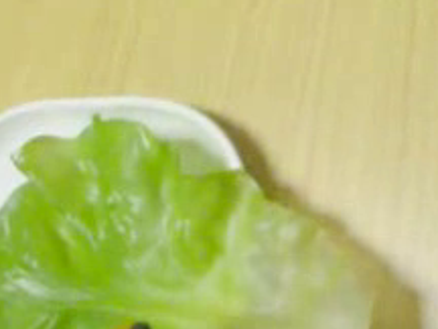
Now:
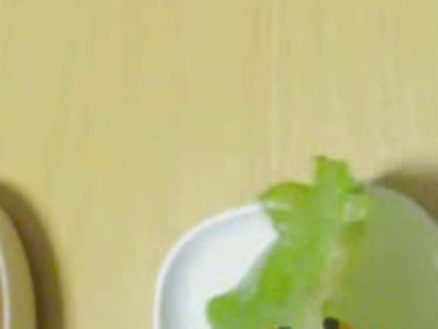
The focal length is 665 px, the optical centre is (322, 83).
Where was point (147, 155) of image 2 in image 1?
out of view
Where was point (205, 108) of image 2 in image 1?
out of view
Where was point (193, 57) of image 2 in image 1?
out of view
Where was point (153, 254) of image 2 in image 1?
out of view
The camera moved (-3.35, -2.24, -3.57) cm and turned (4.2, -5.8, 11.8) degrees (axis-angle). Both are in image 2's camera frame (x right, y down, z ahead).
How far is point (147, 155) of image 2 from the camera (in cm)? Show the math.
Same point in image 1: out of view, so can't triangulate
Depth: about 34.2 cm
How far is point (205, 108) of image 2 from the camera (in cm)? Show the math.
Same point in image 1: out of view, so can't triangulate
Depth: about 33.3 cm
